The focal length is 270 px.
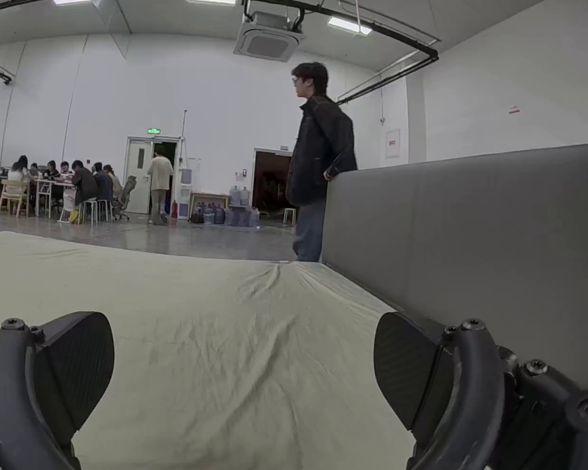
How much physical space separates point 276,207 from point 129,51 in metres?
6.466

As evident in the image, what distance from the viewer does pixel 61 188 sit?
393.7cm

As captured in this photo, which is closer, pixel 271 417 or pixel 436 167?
pixel 271 417

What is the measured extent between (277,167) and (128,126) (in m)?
4.401

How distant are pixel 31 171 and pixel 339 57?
9.005 meters

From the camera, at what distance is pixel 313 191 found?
1700 millimetres

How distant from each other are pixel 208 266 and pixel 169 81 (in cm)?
696.4

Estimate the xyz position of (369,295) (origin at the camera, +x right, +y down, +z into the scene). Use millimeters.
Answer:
(307, 247, 1070)

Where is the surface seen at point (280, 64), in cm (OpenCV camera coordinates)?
(-23.7, -495.7, 686.9)

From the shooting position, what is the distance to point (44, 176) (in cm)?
382.4

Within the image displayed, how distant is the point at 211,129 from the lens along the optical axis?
6.585 meters

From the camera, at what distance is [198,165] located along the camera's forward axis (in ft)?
21.809

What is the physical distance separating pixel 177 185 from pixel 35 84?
5653 mm

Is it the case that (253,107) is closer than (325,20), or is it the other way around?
(325,20)

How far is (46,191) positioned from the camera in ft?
12.004

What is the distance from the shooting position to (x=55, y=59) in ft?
14.592

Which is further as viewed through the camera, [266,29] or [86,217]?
[86,217]

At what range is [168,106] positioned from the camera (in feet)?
19.883

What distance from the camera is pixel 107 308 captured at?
0.644 metres

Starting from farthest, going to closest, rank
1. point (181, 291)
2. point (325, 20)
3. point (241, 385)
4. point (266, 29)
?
point (325, 20), point (266, 29), point (181, 291), point (241, 385)

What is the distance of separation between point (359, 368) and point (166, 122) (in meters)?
7.322

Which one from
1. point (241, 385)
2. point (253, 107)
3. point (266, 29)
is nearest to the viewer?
point (241, 385)

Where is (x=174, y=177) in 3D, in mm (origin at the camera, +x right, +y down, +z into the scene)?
(-3107, -1478, 6468)
